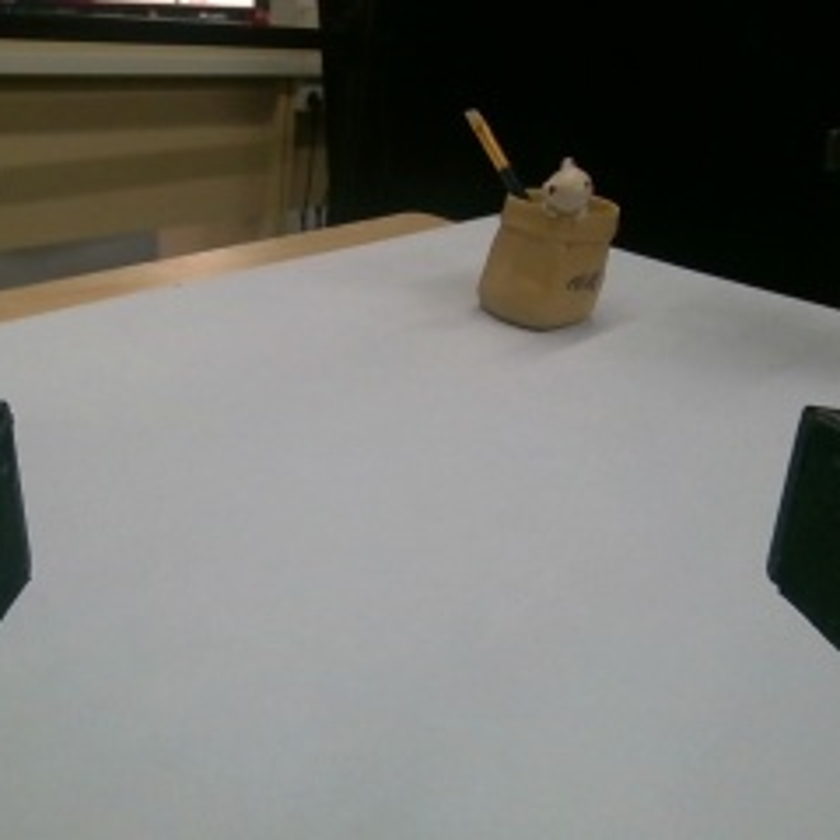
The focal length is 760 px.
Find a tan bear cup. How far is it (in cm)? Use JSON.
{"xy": [547, 253], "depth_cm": 47.9}
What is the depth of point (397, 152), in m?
1.472
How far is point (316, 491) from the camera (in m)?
0.318
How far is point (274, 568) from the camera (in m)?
0.275
